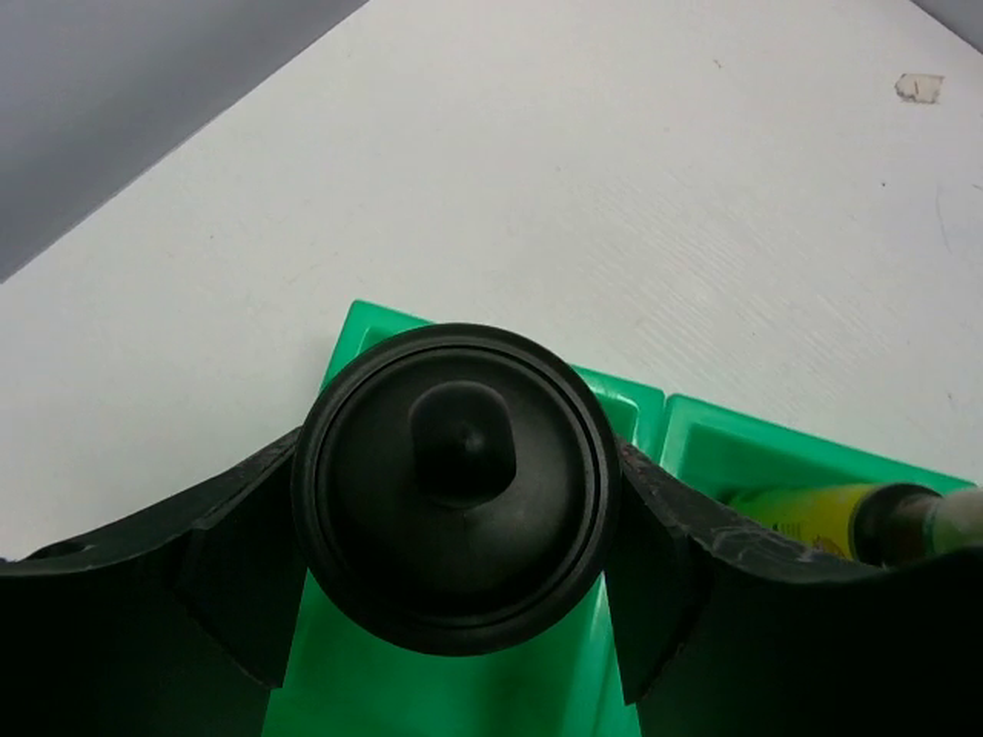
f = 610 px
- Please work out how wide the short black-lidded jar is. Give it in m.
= 0.059
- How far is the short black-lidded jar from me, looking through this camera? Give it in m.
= 0.086
